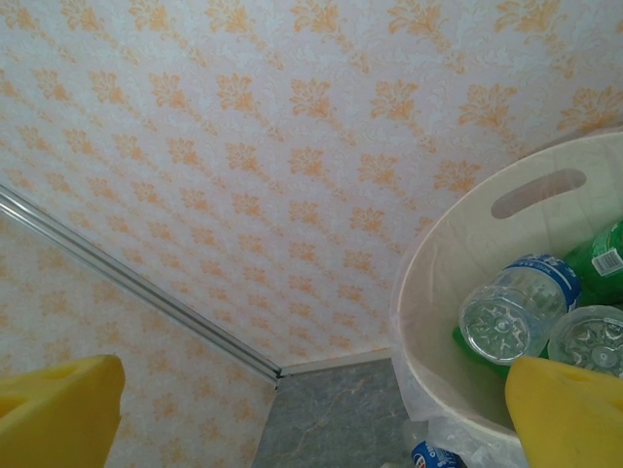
Check whether the bin seen at (x=550, y=202) sits less than 0.6 metres away from the jaw tips. True or false? True.
If the gripper were to line up with the green bottle seen at (x=596, y=260), would it shift left or right? Right.
From the camera, how far is the green bottle seen at (x=596, y=260)? About 0.343 metres.
